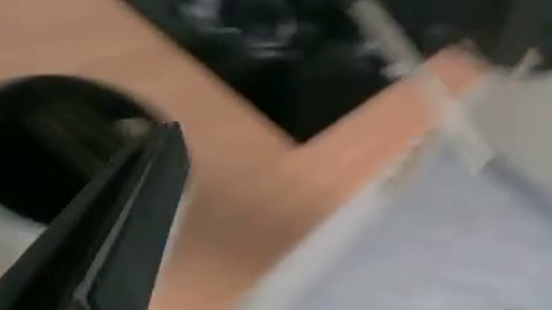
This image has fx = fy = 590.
is the spot at pixel (511, 258) behind the spot at pixel (216, 102) depth-wise
(Y/N) -> Y
which one closer to camera, the spot at pixel (214, 162) or the spot at pixel (26, 95)? -> The spot at pixel (26, 95)
Who is nearer to the camera, the spot at pixel (218, 64) or the spot at pixel (209, 227)? -> The spot at pixel (209, 227)
How far is the spot at pixel (516, 153) from me, looking through this camera? Roughly is fine. -> 2187 millimeters
How far off is the spot at pixel (218, 64) from the spot at pixel (216, 102)? Roughly is fine. -> 82 millimeters
